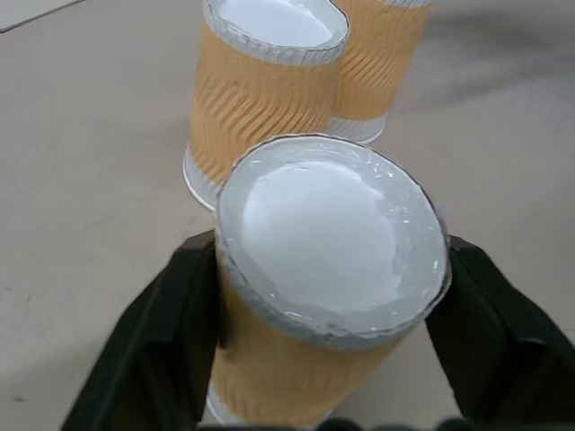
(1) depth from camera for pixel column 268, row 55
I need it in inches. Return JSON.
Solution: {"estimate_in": 4.9}
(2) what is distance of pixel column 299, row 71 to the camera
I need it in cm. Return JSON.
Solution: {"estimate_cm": 12.8}
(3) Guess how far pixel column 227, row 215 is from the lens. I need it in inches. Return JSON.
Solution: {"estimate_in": 3.1}
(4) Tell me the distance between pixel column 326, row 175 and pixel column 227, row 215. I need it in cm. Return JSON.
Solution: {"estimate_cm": 2.8}
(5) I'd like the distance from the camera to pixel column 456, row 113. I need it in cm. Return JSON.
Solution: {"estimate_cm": 27.7}
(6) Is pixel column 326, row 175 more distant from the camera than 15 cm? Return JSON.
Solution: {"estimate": false}
